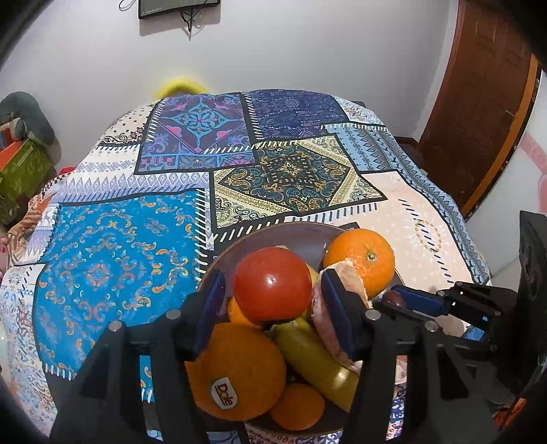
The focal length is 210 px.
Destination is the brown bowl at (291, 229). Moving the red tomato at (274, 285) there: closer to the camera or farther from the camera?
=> farther
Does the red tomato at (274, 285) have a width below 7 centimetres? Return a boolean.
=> true
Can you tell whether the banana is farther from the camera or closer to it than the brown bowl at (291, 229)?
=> closer
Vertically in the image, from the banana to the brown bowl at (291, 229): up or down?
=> up
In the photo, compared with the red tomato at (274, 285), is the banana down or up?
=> down
